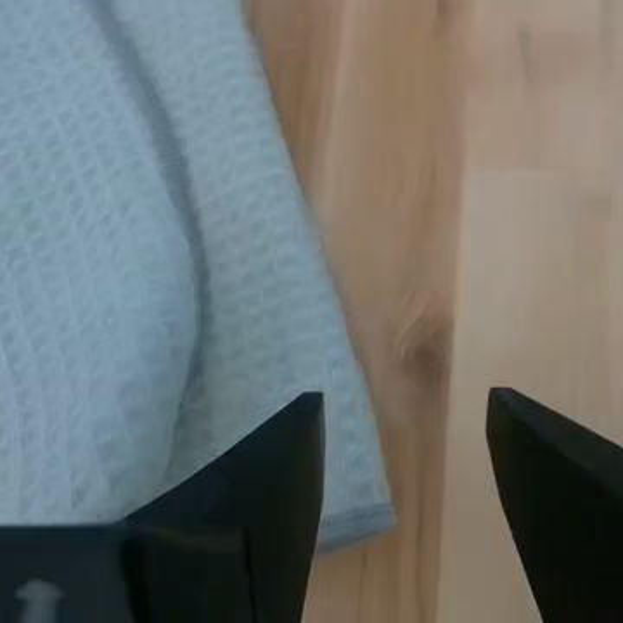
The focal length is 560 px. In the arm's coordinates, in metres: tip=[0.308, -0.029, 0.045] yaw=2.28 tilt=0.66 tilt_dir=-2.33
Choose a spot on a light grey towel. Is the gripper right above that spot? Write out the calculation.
Light grey towel: at (106, 314)
Where the gripper would land: (403, 440)
Error right in the image: about -0.087 m
Error up in the image: about 0.037 m
Image right, in the arm's axes = (cos(yaw), sin(yaw)) = (cos(2.28), sin(2.28)) = (-0.651, 0.759)
Image up, in the arm's axes = (-sin(yaw), cos(yaw)) = (-0.759, -0.651)
Move = error right * image right + error up * image up = -0.087 * (-0.651, 0.759) + 0.037 * (-0.759, -0.651) = (0.029, -0.090) m
Target = tip + move = (0.308, -0.029) + (0.029, -0.090) = (0.337, -0.119) m
Length of the move = sqrt(0.029^2 + (-0.090)^2) = 0.095 m
Lined up (within 0.02 m)? 0.095 >= 0.02, so no
